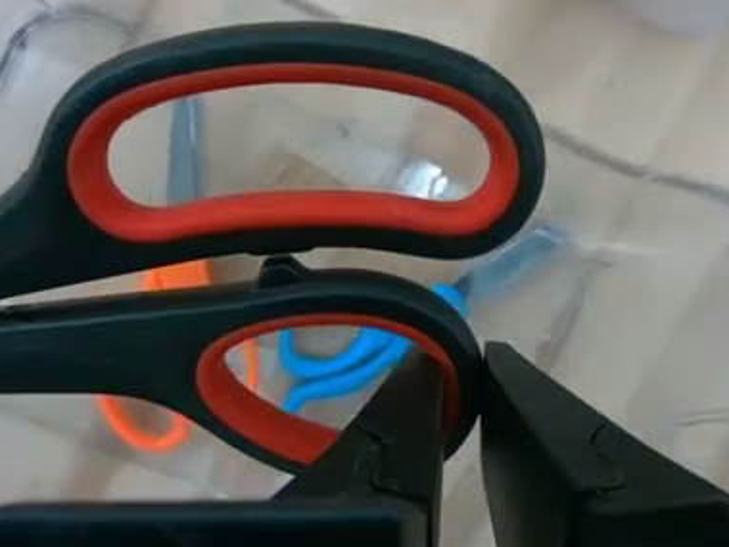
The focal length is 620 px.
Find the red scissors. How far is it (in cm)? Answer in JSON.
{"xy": [135, 346], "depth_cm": 9.8}
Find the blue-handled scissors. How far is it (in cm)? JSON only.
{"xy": [334, 375], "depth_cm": 24.2}
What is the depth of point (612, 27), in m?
0.25
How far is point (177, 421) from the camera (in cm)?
23.8
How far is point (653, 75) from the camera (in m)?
0.26
